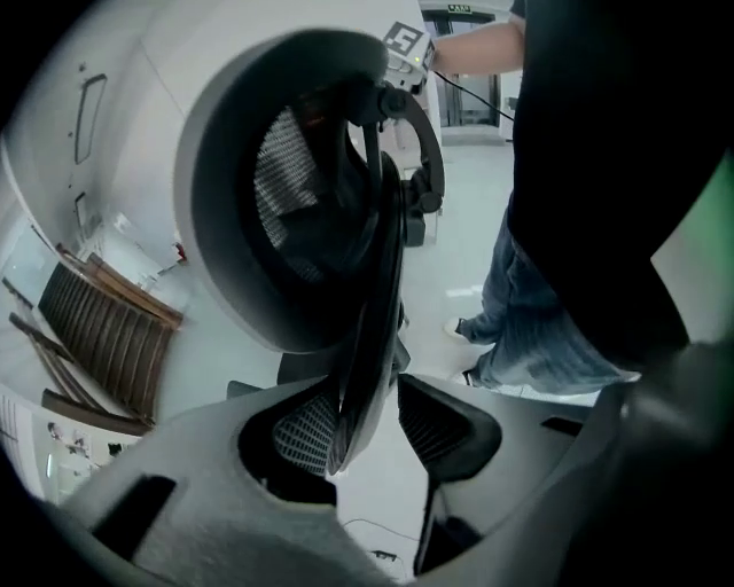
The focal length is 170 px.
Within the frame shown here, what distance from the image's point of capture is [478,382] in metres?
0.762

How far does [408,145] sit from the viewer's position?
1.070 m

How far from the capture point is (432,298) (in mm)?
1175

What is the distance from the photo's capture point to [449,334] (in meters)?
1.008

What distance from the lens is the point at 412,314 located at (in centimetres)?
115.3

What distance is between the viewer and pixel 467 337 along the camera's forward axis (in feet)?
2.957

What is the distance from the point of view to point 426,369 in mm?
952

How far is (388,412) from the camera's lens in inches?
34.25

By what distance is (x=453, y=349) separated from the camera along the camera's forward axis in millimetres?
972
